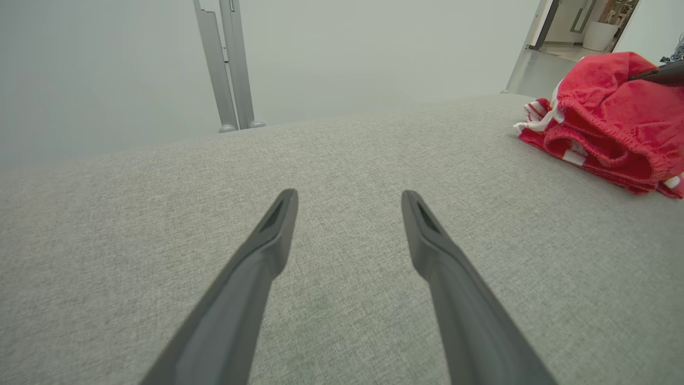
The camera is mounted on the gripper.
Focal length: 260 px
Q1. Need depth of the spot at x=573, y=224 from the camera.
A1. Maybe 211 millimeters.

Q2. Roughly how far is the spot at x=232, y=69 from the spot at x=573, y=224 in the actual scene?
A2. Somewhere around 611 millimeters.

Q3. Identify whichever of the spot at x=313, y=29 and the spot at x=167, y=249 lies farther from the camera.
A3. The spot at x=313, y=29 is the farther one.

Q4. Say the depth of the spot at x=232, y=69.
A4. Estimated at 551 millimeters.

